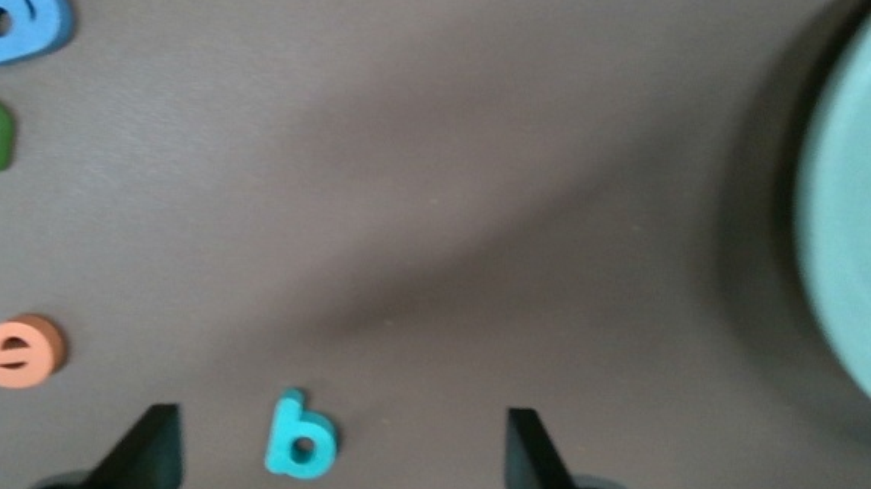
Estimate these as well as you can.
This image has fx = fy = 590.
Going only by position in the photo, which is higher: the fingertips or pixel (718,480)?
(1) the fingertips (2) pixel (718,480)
1
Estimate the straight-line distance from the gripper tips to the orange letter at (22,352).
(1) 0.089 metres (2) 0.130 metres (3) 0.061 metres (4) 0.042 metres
2
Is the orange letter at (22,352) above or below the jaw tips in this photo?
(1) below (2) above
2
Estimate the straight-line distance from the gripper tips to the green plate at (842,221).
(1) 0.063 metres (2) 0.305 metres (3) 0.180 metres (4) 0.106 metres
3
